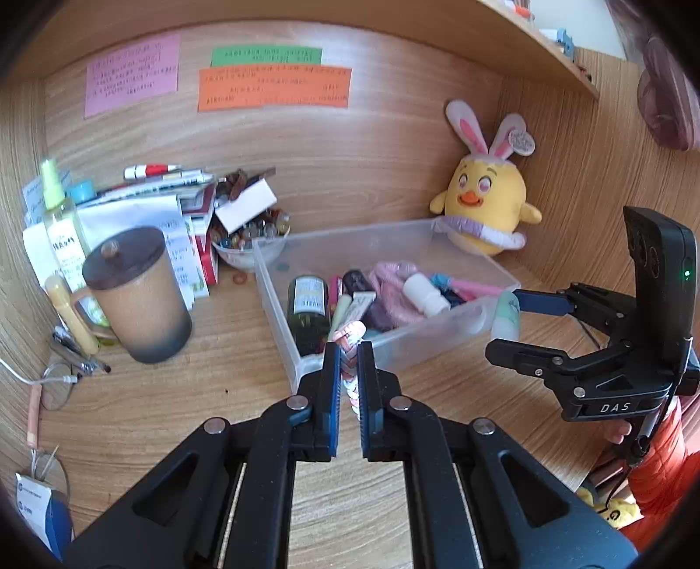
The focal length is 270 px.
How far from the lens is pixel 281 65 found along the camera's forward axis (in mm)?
257

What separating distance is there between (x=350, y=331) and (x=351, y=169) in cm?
33.3

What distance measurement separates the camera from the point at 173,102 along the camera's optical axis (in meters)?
0.230

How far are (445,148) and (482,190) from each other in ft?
0.403

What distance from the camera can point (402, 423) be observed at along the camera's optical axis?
0.233 feet

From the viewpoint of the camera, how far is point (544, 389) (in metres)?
0.235

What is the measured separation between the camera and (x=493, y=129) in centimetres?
43.0

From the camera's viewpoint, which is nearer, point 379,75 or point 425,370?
point 425,370

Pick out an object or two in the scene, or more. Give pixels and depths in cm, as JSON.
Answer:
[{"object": "bottle label", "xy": [307, 292], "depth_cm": 24.8}]

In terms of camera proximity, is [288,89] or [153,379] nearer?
[153,379]

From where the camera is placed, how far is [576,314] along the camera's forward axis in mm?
165

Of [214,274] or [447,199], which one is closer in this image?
[214,274]

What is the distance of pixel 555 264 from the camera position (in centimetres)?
37.6

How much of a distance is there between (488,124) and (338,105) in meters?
0.315

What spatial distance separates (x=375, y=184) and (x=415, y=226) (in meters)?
0.126

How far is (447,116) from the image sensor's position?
0.386 metres

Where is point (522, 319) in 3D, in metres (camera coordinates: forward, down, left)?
(0.327, 0.052, -0.246)

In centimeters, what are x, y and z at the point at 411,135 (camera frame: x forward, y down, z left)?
(39.6, -24.7, -10.2)
